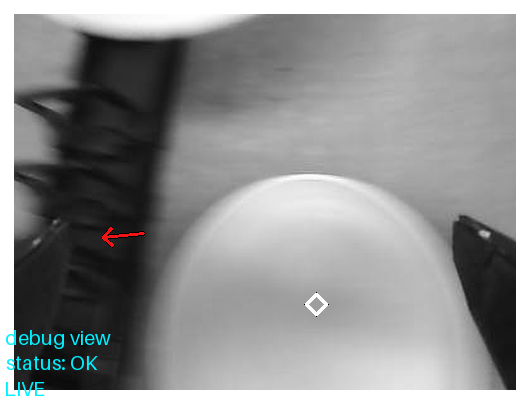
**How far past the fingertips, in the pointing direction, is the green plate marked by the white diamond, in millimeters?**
~178 mm

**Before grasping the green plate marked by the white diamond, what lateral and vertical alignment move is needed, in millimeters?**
Right: 33 mm, down: 157 mm

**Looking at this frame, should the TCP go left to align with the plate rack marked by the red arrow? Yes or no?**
Yes

